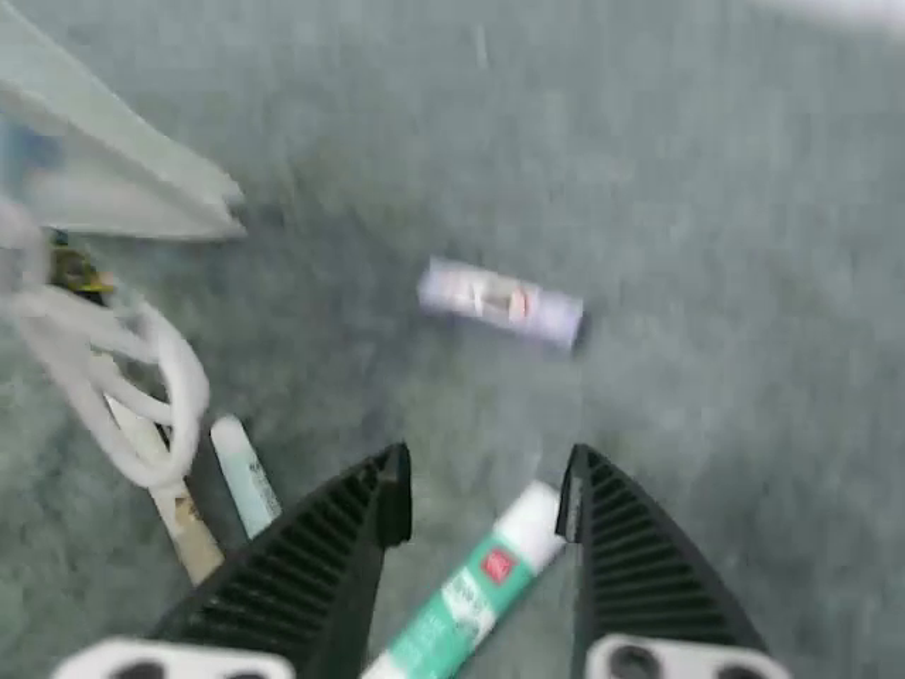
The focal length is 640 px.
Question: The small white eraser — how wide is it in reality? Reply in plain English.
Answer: Somewhere near 21 millimeters.

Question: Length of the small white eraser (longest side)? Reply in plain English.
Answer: 66 millimeters, roughly.

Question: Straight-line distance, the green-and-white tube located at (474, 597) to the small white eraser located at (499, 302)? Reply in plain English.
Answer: roughly 106 millimeters

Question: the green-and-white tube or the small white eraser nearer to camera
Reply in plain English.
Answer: the green-and-white tube

